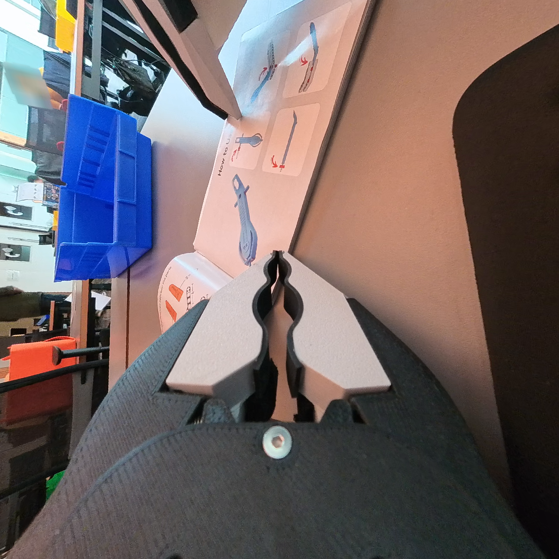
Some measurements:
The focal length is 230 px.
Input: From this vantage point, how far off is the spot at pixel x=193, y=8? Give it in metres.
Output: around 0.132 metres
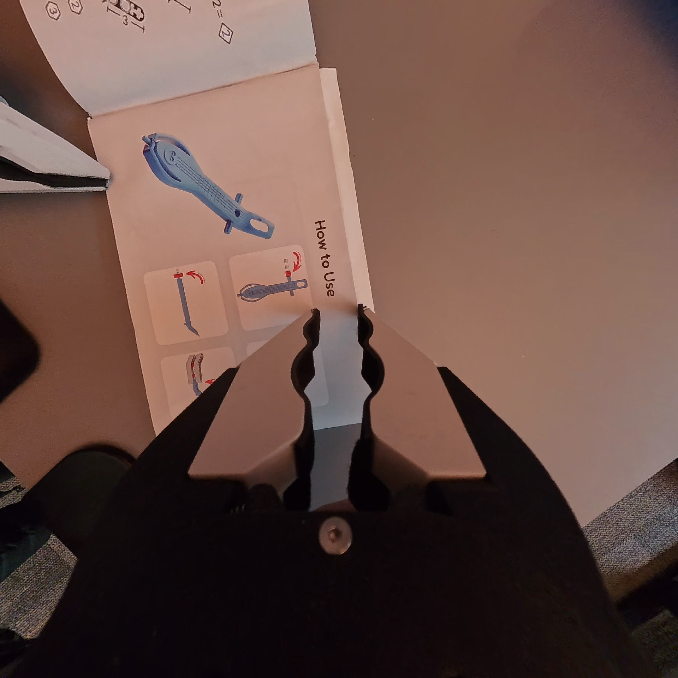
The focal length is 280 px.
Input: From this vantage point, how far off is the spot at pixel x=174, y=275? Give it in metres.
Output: around 0.159 metres
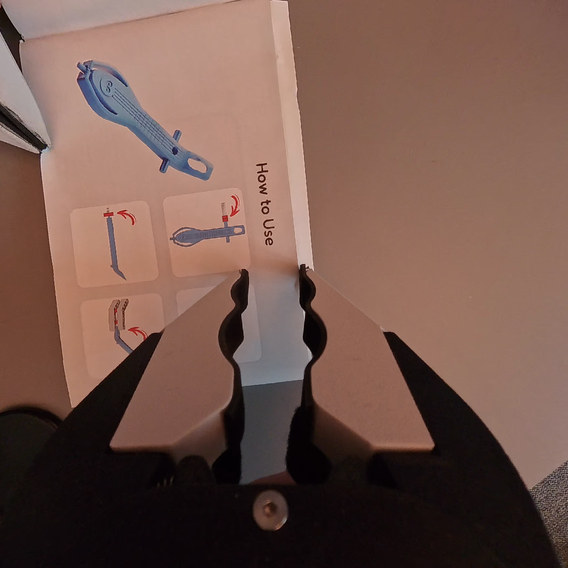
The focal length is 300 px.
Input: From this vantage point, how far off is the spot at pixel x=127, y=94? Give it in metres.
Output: around 0.157 metres
